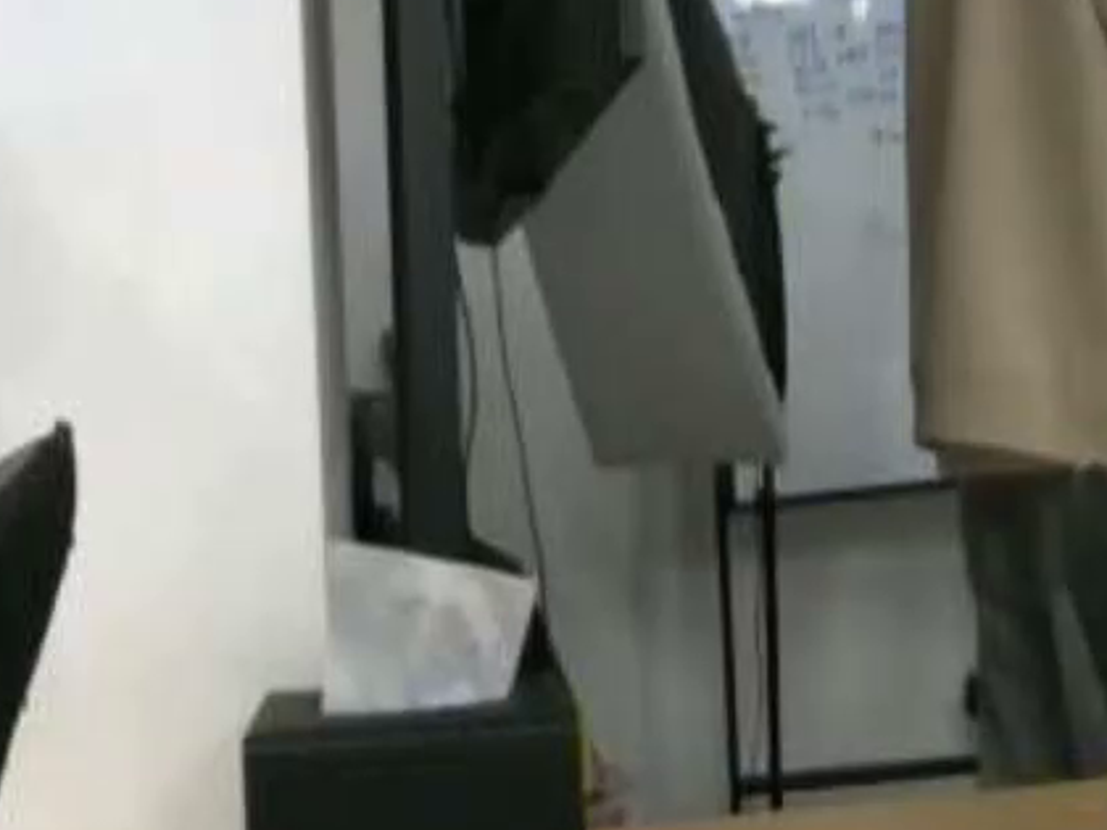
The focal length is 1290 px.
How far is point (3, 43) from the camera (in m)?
0.89
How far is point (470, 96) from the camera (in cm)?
113.6
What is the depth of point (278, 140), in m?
0.90
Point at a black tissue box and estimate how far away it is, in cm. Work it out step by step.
Position in the image: (417, 818)
Endpoints: (247, 819), (581, 792)
Apparent size = √((581 − 247)² + (819 − 792)²) = 335 px
True size ≈ 19.4 cm
Depth = focal length × true size ÷ apparent size = 1290 × 19.4 ÷ 335 = 74.7 cm
